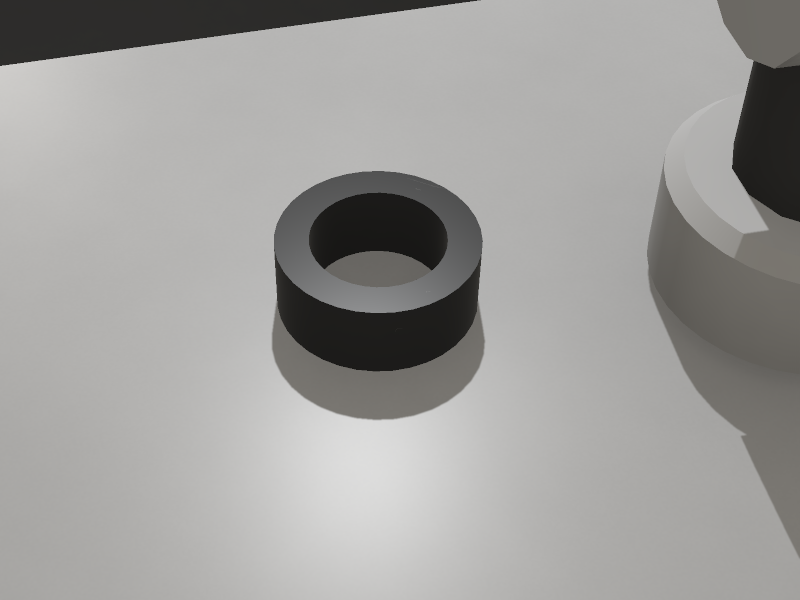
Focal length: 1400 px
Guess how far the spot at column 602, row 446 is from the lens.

30 centimeters.

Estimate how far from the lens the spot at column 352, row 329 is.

31 centimeters.

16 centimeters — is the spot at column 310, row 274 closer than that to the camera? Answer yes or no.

No.

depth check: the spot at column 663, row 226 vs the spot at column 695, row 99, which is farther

The spot at column 695, row 99.

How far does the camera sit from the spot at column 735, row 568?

28 centimeters.

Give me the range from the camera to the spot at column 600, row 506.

29 centimeters.

